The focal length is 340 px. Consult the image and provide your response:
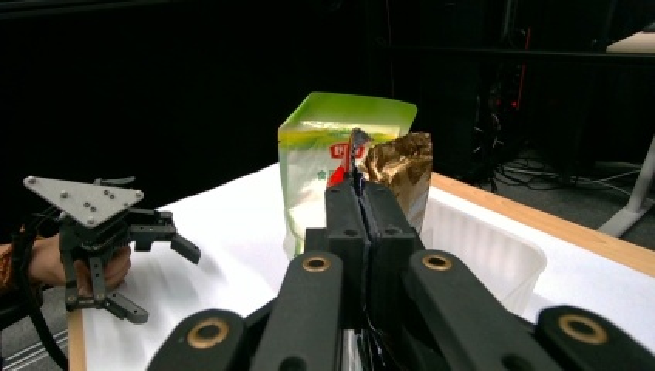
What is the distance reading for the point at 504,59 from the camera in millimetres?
1042

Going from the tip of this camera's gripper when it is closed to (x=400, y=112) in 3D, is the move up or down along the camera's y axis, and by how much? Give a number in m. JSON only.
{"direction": "up", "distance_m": 0.094}

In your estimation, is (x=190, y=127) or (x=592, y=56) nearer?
(x=592, y=56)

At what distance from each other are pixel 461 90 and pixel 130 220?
1.544 meters

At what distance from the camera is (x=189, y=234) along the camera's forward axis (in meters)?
0.510

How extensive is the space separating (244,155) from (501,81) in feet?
4.595

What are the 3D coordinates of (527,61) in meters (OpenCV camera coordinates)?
(0.600, -0.374, 0.990)

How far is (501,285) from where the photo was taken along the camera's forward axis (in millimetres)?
316

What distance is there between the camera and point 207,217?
1.800ft

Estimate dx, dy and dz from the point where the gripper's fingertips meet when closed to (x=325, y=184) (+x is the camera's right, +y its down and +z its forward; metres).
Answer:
(-0.010, -0.010, 0.266)

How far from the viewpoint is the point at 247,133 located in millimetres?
1382

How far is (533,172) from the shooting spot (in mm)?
1798

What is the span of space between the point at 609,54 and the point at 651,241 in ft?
2.808

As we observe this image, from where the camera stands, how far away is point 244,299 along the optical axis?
387 millimetres

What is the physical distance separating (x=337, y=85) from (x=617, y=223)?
129.0 cm

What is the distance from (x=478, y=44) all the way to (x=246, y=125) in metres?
1.040

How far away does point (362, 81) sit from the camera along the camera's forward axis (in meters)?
1.547

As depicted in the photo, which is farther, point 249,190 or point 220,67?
point 220,67

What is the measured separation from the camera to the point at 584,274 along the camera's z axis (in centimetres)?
35.9

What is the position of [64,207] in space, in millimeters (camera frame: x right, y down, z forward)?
(-244, 20, 310)

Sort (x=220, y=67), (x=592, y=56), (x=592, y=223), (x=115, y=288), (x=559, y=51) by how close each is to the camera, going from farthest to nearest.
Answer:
(x=592, y=223) > (x=220, y=67) > (x=559, y=51) > (x=592, y=56) > (x=115, y=288)

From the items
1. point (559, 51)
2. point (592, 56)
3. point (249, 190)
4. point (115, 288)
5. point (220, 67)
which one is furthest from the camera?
point (220, 67)

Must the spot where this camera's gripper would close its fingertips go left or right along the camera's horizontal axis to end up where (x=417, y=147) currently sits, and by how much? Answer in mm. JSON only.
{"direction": "right", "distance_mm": 70}

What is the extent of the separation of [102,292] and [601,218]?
1.785 meters

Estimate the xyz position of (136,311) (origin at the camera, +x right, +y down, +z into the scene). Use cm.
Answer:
(-18.9, 12.4, 33.2)

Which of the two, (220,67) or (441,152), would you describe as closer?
(220,67)

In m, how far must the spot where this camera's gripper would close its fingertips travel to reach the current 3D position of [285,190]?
0.261
